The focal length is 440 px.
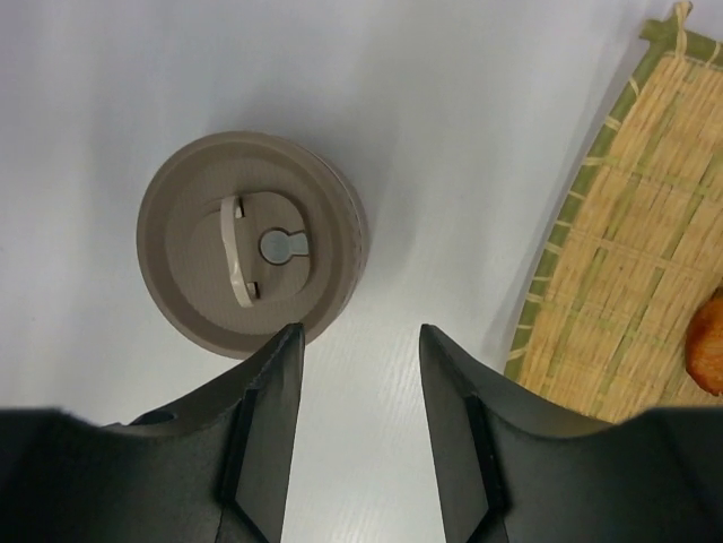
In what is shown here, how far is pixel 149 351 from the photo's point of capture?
0.311m

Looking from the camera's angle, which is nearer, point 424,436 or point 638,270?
point 638,270

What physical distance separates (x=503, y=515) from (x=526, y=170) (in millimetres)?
216

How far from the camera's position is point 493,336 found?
27.0 cm

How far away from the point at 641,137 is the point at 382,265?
0.154 m

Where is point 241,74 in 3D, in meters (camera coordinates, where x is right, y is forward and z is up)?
(-0.075, 0.263, 0.121)

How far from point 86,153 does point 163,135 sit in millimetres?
58

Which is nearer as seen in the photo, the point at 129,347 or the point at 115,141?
the point at 115,141

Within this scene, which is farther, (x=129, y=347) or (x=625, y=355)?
(x=129, y=347)

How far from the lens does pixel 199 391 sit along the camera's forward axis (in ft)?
0.294

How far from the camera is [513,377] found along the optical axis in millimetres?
249

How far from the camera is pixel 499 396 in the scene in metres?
0.086

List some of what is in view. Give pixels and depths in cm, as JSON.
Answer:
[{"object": "woven mat", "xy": [633, 260], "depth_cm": 24.3}]

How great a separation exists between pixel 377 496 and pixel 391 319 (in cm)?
12.8

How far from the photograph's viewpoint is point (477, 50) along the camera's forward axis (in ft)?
0.786

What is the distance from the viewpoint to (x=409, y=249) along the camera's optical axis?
10.52 inches

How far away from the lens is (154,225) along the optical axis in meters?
0.227

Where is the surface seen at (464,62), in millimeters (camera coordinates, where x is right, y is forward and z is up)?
(54, 242, 117)
